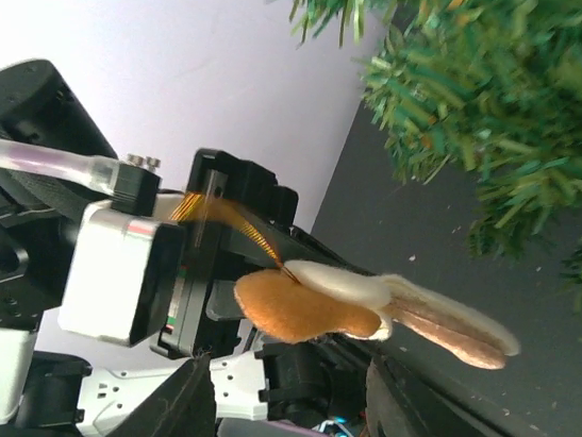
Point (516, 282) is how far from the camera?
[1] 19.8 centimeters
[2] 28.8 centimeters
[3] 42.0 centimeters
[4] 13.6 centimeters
3
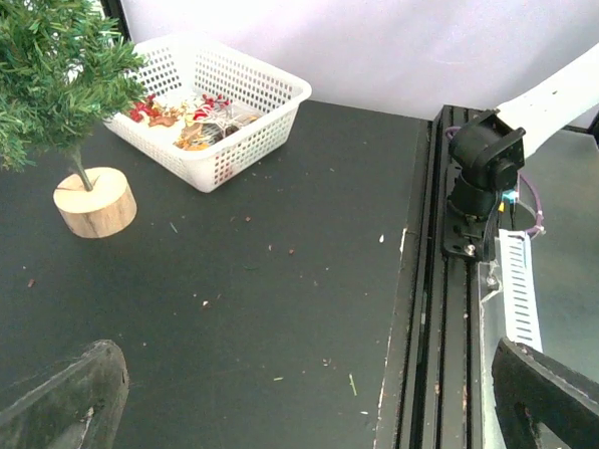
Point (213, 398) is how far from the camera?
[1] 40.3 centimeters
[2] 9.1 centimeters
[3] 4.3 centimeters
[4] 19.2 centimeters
1
